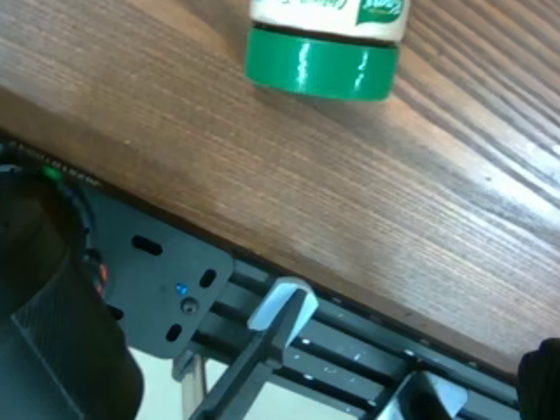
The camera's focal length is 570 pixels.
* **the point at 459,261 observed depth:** 35 cm.
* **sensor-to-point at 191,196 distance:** 30 cm.
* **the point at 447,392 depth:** 35 cm.
